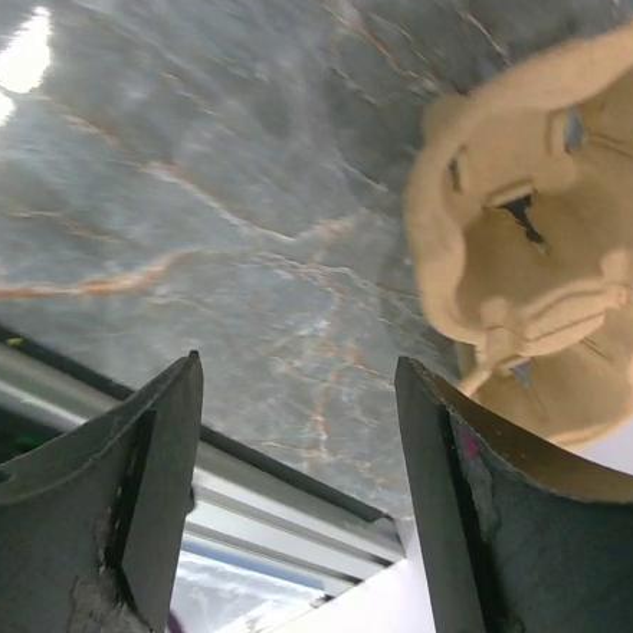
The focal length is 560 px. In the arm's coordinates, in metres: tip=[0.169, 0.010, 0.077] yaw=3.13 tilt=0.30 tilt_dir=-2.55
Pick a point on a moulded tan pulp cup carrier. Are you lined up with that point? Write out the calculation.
Moulded tan pulp cup carrier: pixel (564, 180)
Spot straight below the gripper: (251, 227)
Offset right in the picture ≈ 0.121 m
Offset up in the picture ≈ 0.005 m
Picture right, in the arm's axes = (cos(yaw), sin(yaw)) = (cos(3.13), sin(3.13)) = (-1.000, 0.012)
Picture up, in the arm's axes = (-sin(yaw), cos(yaw)) = (-0.012, -1.000)
Move = offset right * picture right + offset up * picture up = 0.121 * (-1.000, 0.012) + 0.005 * (-0.012, -1.000) = (-0.121, -0.004) m
Target = tip + move = (0.169, 0.010) + (-0.121, -0.004) = (0.048, 0.006) m
Length of the move = sqrt((-0.121)^2 + (-0.004)^2) = 0.121 m
Lined up (within 0.02 m)? 0.121 >= 0.02, so no
